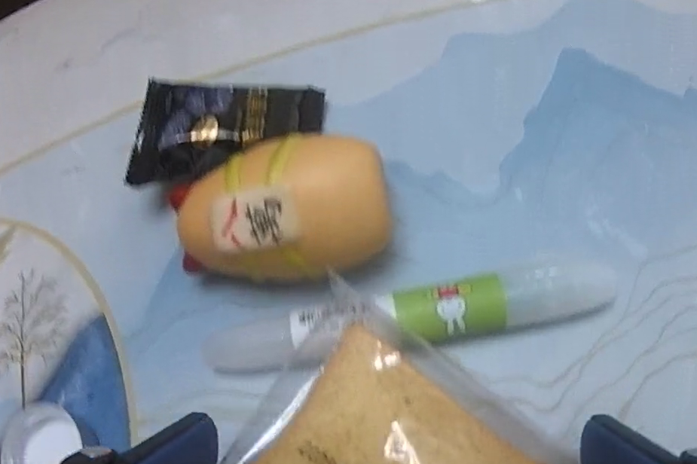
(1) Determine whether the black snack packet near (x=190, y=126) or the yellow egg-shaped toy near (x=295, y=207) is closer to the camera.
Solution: The yellow egg-shaped toy.
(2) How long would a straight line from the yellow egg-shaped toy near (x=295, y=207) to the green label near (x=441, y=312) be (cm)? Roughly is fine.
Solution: 6 centimetres.
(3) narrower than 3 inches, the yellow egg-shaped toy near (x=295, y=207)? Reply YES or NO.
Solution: YES.
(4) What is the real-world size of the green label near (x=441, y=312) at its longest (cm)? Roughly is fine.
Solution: 4 centimetres.
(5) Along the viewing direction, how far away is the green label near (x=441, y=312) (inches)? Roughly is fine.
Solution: 7 inches.
